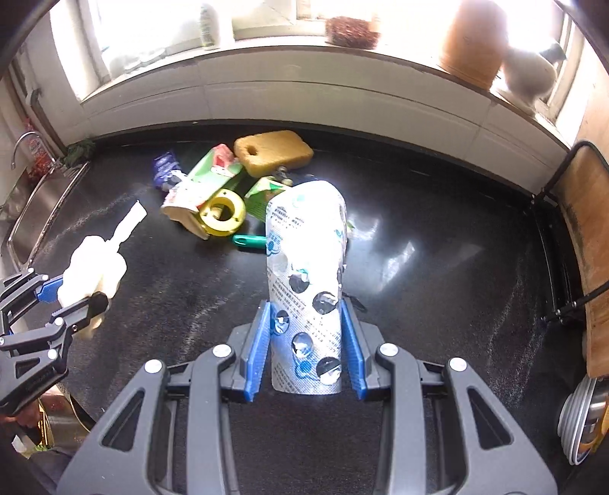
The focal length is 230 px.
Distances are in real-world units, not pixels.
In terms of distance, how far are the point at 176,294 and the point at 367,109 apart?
0.362 metres

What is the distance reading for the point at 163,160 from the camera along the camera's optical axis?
0.352 metres

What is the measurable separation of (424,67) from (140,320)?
1.598ft

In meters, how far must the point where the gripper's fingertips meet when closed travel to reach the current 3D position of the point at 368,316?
0.129

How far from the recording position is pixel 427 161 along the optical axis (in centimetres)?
32.0

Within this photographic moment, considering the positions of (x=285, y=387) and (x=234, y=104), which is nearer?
(x=285, y=387)

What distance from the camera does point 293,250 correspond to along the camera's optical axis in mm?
118

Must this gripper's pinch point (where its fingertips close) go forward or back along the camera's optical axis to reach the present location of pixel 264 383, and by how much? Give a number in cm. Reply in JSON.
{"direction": "forward", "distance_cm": 7.3}

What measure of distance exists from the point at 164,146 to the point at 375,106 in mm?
423

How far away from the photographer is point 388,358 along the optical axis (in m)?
0.073

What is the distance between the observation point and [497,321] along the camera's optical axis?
220 mm

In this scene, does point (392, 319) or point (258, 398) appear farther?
point (392, 319)

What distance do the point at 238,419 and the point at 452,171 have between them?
45.2 cm

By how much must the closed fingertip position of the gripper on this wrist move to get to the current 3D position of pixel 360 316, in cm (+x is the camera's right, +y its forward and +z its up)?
(5.6, 10.6, -3.5)

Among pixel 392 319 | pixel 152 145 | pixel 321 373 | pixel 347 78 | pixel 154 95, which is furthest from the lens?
pixel 152 145

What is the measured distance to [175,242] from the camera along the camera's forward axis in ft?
0.921

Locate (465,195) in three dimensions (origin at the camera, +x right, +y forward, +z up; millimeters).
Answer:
(269, 321, 90)

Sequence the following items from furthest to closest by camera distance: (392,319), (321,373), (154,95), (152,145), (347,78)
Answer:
(152,145), (154,95), (347,78), (392,319), (321,373)

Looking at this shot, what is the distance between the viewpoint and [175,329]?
0.225m

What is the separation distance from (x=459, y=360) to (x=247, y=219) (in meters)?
0.278

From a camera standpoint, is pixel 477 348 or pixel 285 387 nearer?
pixel 285 387

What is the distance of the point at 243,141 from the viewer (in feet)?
0.943

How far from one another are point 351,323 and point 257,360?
0.043m

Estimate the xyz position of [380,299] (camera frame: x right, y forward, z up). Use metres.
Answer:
(0.081, 0.244, -0.056)

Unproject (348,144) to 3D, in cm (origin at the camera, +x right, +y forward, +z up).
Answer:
(6.7, 34.0, 16.6)

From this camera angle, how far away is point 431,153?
0.310m

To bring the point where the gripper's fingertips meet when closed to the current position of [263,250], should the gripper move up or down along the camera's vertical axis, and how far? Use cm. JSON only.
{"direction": "up", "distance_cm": 3.5}
